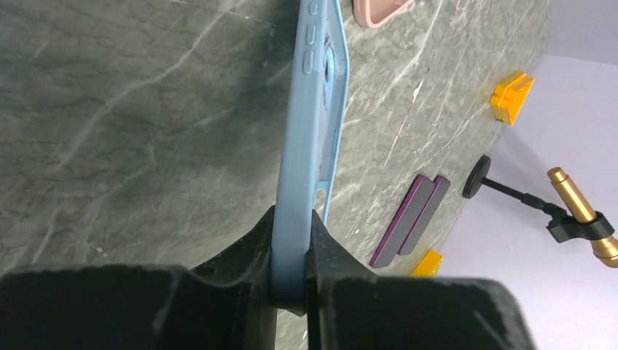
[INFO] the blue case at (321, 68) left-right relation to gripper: right
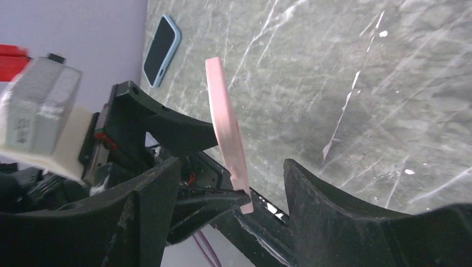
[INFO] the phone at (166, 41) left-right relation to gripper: left
